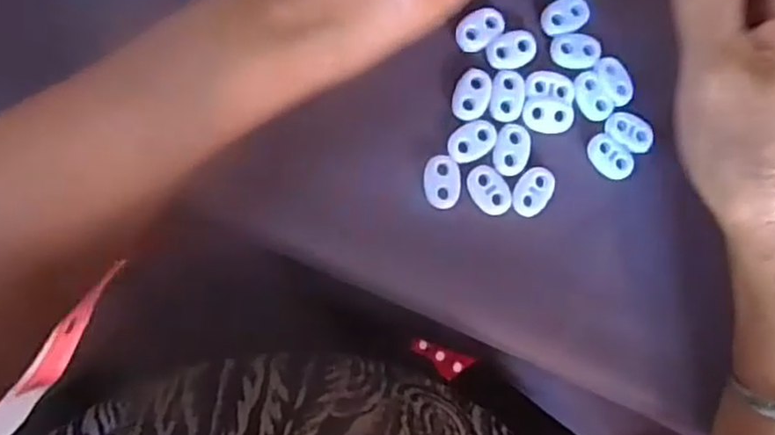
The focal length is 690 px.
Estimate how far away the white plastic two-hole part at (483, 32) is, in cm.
29.7
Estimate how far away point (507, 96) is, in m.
0.295
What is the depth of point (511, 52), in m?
0.296
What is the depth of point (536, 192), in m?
0.296
